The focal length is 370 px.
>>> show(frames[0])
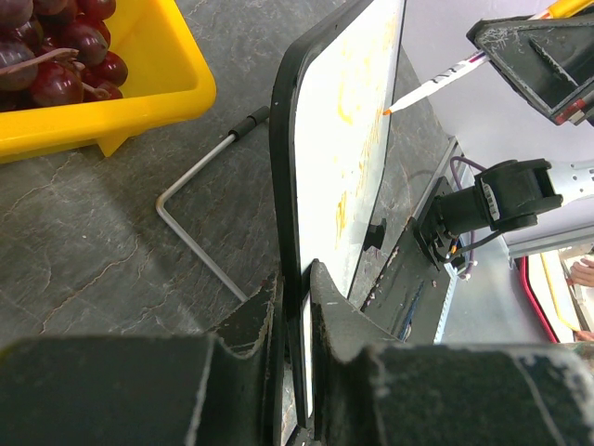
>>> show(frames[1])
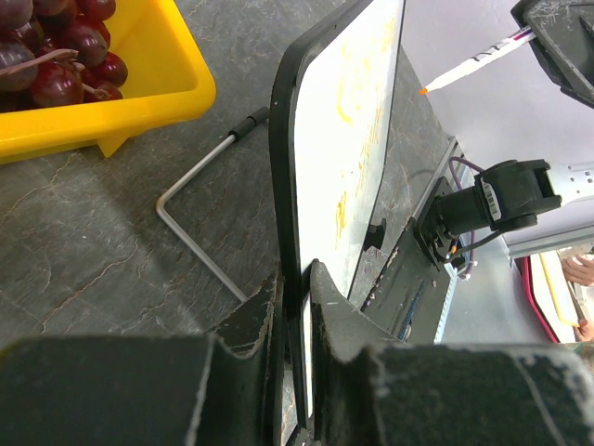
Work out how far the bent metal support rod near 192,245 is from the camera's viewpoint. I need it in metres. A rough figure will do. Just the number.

0.23

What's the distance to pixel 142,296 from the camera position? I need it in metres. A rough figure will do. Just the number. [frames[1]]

0.20

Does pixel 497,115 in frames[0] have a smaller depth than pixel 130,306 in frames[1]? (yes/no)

No

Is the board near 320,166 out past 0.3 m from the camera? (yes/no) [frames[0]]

No

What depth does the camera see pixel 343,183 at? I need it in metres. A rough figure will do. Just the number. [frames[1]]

0.19

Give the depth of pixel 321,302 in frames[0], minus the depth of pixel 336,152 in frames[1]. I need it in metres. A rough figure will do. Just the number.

-0.06

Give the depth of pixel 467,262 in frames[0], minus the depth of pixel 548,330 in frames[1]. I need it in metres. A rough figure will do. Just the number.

-0.23

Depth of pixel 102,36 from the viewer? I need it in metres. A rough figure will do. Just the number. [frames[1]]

0.20

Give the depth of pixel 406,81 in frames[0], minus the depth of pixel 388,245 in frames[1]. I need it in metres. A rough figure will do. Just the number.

0.23

